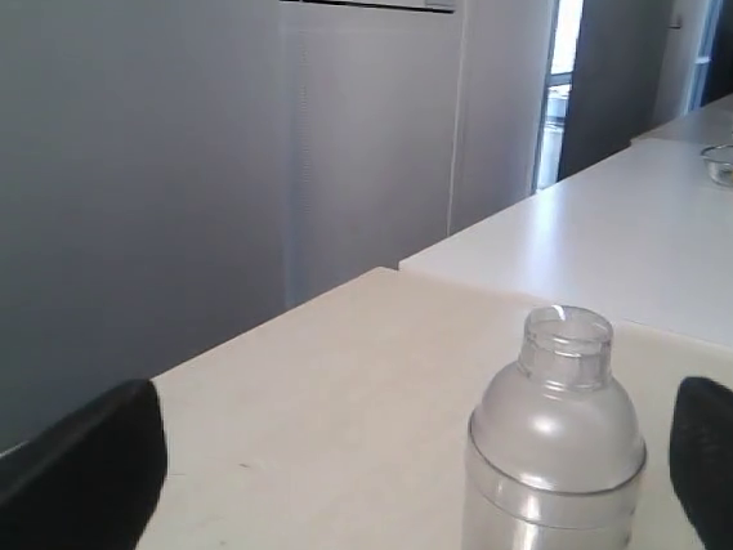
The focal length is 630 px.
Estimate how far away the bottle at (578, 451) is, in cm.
29.6
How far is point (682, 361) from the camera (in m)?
0.702
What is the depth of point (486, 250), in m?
1.005
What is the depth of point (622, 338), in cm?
74.5
